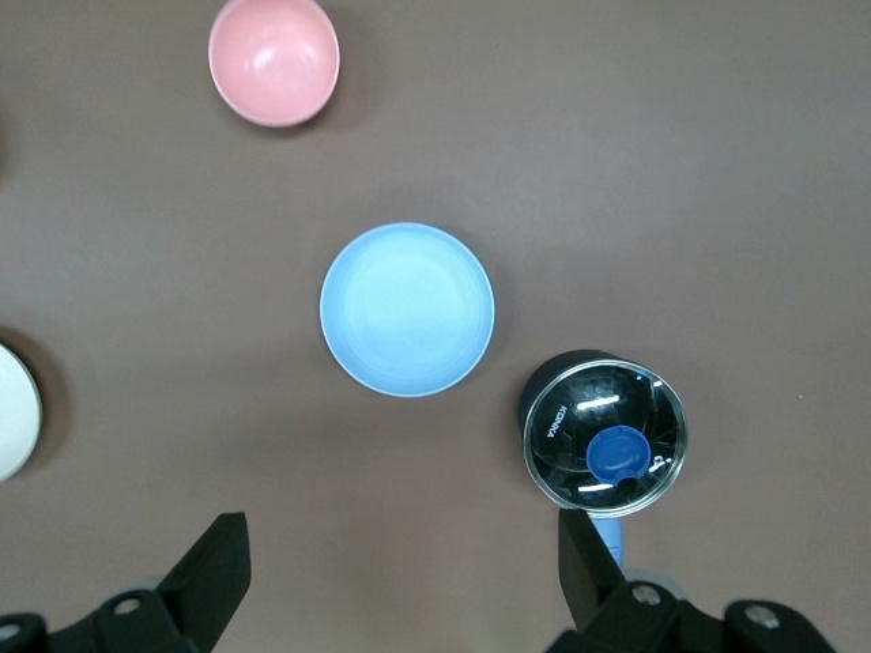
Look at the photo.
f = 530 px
I'm wondering whether the light blue plate is less wide than 30 cm.
yes
Along the viewing direction, how far away is the pink bowl? I need it in cm. Just the number.
57.7
